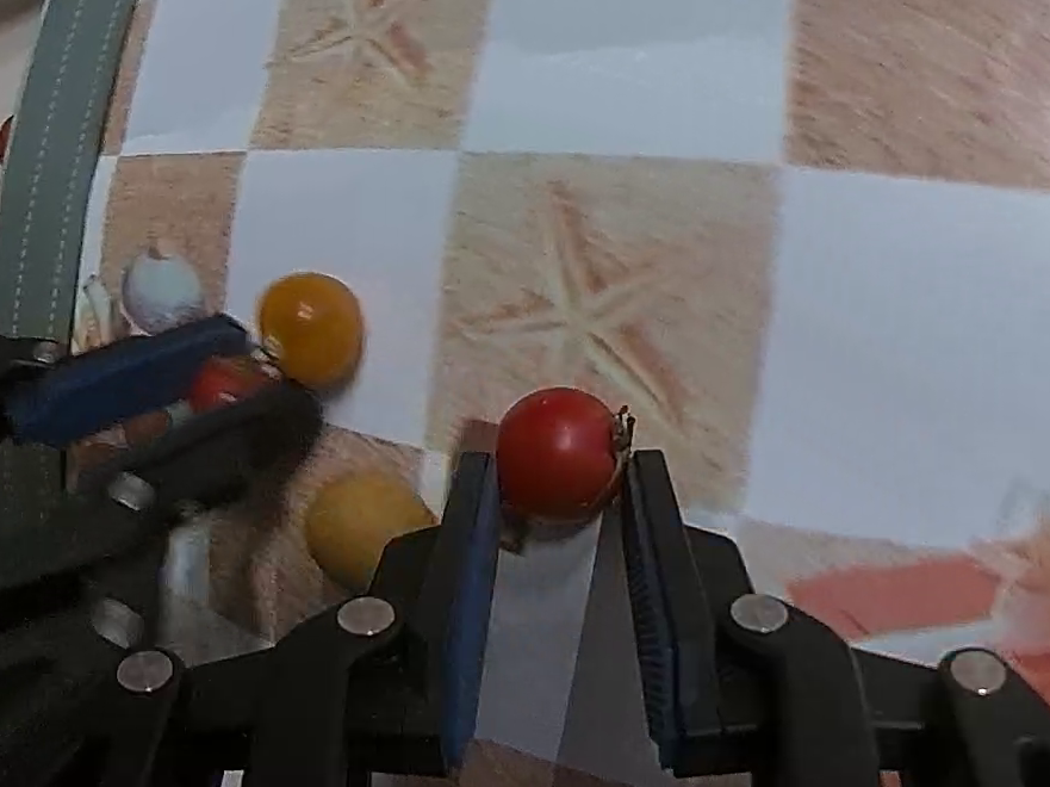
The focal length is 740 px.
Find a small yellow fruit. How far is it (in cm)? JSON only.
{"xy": [352, 519], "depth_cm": 13.2}
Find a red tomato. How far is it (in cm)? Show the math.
Pixel: (558, 454)
Opposite edges: (557, 388), (557, 518)
Apparent span = 518 - 388 = 130 px
Physical span ≈ 2.2 cm
Distance = focal length · physical span / apparent span = 740 · 2.2 / 130 = 12.5 cm
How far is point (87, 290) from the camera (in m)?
0.206
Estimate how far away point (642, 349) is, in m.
0.134
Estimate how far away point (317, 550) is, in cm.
13.6
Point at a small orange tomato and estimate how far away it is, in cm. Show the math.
Pixel: (306, 314)
Opposite edges: (299, 272), (322, 387)
Apparent span = √((322 - 299)² + (387 - 272)²) = 117 px
Physical span ≈ 2.5 cm
Distance = focal length · physical span / apparent span = 740 · 2.5 / 117 = 15.8 cm
